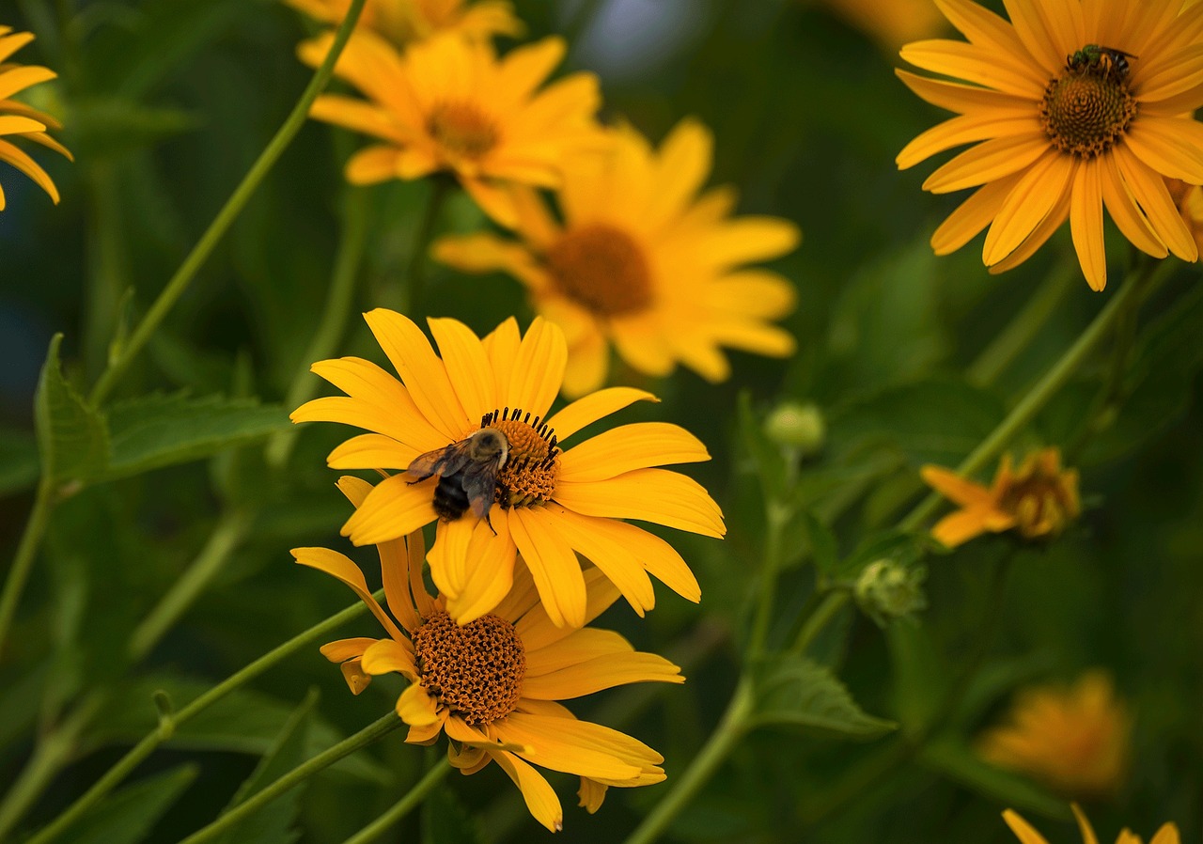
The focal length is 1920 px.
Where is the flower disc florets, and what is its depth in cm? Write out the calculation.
Location: (472, 665)
Opposite edges: (420, 627), (518, 701)
Size in the image = sqrt((518 - 420)**2 + (701 - 627)**2) = 123 px
Real size ~ 1.8 cm
Depth = focal length * real size / size in the image = 1920 * 1.8 / 123 = 28.1 cm
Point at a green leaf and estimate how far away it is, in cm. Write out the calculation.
Location: (184, 429)
Opposite edges: (112, 442), (286, 414)
Size in the image = sqrt((286 - 112)**2 + (442 - 414)**2) = 176 px
Real size ~ 2.9 cm
Depth = focal length * real size / size in the image = 1920 * 2.9 / 176 = 31.6 cm
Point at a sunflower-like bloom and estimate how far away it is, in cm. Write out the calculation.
Location: (527, 478)
Opposite edges: (314, 367), (700, 594)
Size in the image = sqrt((700 - 314)**2 + (594 - 367)**2) = 448 px
Real size ~ 6.7 cm
Depth = focal length * real size / size in the image = 1920 * 6.7 / 448 = 28.7 cm
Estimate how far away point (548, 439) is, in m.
0.30
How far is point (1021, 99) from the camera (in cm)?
31.6
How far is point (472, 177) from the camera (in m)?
0.38
